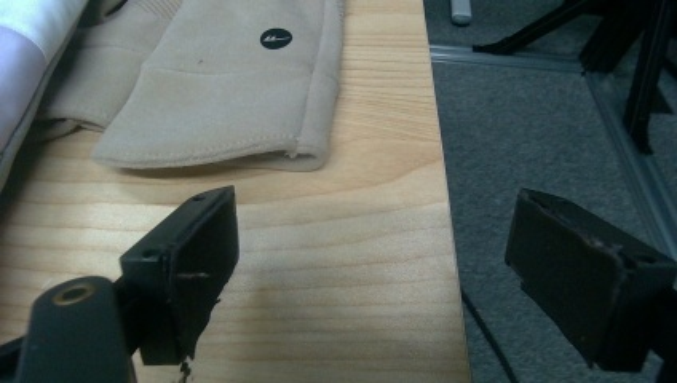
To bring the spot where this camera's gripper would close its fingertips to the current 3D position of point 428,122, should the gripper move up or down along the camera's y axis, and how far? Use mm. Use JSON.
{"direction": "up", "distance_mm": 36}

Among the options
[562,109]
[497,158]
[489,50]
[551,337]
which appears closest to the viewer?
[551,337]

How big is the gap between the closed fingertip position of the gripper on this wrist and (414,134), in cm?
4.9

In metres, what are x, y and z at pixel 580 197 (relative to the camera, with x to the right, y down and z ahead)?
(0.593, 0.015, 0.843)

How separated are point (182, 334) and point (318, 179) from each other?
0.076m

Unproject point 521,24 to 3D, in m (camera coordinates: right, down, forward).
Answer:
(0.673, -0.612, 1.265)

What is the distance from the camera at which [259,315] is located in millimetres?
104

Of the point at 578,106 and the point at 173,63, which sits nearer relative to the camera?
the point at 173,63

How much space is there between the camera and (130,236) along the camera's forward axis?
0.118 meters

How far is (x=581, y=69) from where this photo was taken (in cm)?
112.0

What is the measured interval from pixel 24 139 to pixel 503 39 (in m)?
1.385

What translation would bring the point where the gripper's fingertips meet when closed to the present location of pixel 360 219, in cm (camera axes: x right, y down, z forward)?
(-0.1, 0.3, 0.9)

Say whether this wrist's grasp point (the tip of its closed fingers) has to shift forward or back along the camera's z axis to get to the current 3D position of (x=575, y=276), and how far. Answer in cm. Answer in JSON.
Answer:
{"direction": "back", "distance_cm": 4.2}

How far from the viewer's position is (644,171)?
2.905 feet

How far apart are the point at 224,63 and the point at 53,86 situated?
73 millimetres

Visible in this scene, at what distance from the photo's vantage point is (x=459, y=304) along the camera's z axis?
0.347 ft

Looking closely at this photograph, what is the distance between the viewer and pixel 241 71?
0.150 metres

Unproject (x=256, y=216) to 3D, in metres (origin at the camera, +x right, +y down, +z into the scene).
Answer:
(-0.029, 0.009, 0.124)

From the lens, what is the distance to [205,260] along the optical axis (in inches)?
2.95

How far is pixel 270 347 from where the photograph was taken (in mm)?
99

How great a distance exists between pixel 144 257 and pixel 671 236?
1083mm

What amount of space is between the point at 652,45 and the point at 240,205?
113.3cm

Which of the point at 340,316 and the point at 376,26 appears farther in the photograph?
the point at 376,26

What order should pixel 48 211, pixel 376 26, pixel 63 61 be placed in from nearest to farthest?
pixel 48 211, pixel 63 61, pixel 376 26

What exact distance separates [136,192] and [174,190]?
0.048 feet

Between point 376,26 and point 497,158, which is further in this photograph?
point 497,158

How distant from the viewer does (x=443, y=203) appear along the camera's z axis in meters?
0.126
